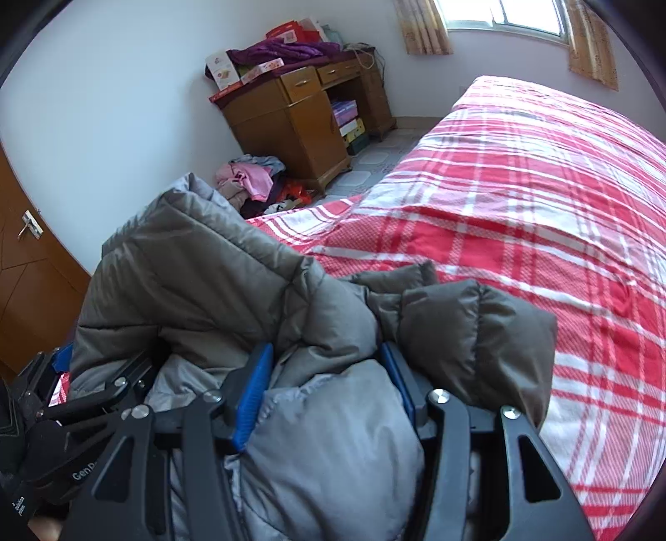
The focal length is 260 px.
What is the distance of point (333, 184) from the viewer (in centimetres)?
139.4

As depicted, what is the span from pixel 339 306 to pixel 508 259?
0.388 feet

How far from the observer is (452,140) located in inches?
9.92

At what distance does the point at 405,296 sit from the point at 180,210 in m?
0.114

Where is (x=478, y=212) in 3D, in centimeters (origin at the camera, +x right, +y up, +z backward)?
(11.6, 5.6, -16.4)

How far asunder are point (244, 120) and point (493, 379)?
157.3cm

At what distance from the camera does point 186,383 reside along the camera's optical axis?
9.3 centimetres

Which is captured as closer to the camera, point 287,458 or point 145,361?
point 287,458

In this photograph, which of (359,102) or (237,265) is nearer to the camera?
(237,265)

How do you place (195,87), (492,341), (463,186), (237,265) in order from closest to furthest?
(492,341)
(237,265)
(463,186)
(195,87)

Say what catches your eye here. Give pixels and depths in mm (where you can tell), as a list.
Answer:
- jacket (217, 271): 107 mm
- wooden door (25, 266)
- wooden desk (300, 117): 1055 mm
- plaid bed (520, 200): 157 mm

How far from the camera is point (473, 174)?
198 millimetres

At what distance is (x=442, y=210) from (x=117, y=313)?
0.729ft

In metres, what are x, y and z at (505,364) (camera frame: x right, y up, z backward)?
(0.069, -0.030, -0.077)

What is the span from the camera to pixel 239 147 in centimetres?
141.3

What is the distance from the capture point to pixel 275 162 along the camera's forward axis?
1.253m

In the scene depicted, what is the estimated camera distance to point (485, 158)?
208 millimetres

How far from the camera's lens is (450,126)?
284 mm
